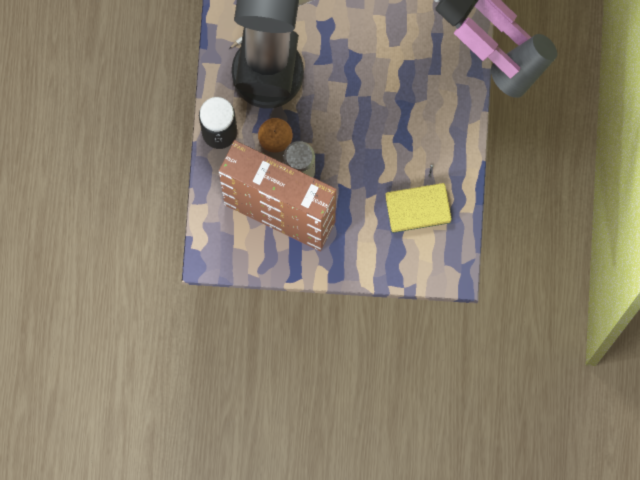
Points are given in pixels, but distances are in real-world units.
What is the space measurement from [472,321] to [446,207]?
2.291ft

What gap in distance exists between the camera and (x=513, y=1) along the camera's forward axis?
560.2cm

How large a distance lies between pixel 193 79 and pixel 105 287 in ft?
1.489

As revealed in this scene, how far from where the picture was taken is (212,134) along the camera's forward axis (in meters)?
4.754

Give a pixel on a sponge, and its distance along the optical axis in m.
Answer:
(418, 207), 4.830 m

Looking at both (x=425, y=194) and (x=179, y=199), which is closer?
(x=425, y=194)

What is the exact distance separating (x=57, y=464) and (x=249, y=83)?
3.464 feet

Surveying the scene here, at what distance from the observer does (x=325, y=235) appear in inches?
188.11

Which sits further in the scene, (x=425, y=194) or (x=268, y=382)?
(x=268, y=382)

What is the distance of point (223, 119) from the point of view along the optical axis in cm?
472.8

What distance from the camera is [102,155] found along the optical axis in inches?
218.34

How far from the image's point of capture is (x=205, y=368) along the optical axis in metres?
5.472

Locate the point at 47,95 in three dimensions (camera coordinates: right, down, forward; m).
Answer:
(-0.544, -0.288, 5.567)

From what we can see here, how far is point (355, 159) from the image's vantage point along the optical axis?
4872mm

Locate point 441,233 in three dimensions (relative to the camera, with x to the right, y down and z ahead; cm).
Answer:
(21.1, -1.1, 484.9)

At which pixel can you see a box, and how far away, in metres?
[278,195], 4.549 metres

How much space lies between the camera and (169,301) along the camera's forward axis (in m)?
5.495

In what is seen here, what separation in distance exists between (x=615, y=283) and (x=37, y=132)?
1267 millimetres
